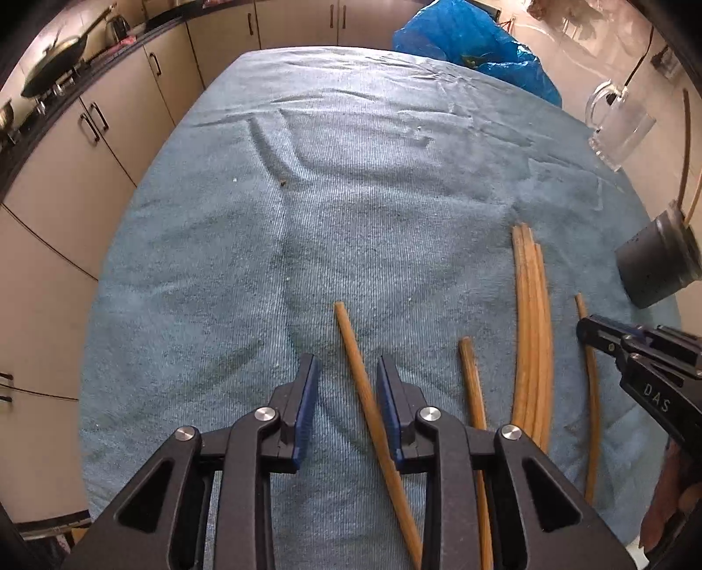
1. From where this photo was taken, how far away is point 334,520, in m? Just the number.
0.099
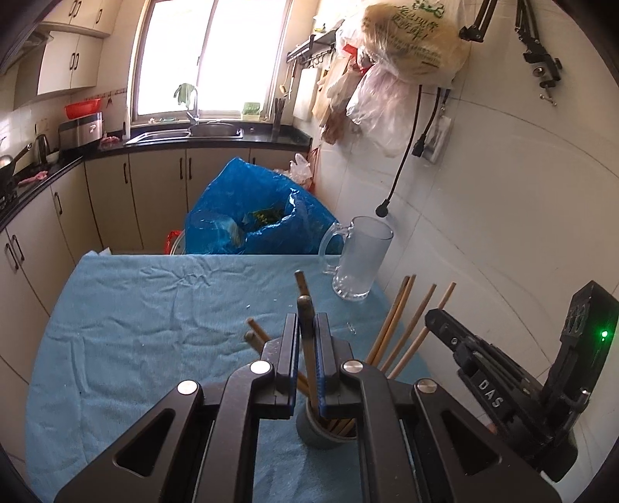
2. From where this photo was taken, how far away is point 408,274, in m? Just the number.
0.583
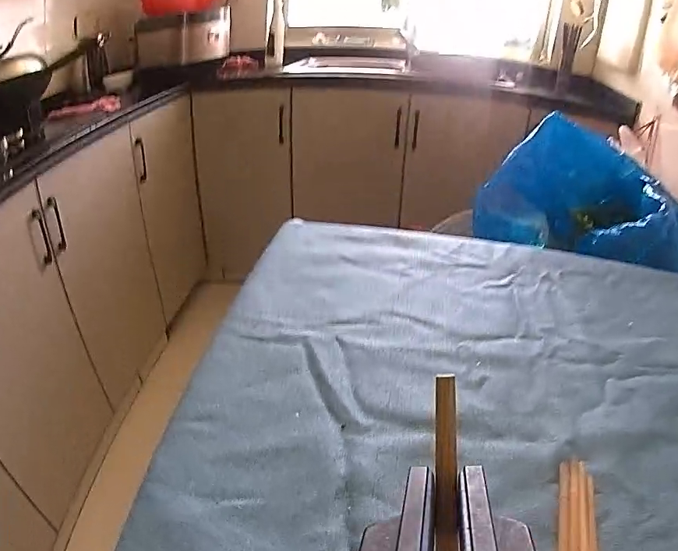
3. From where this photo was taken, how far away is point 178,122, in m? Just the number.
1.471
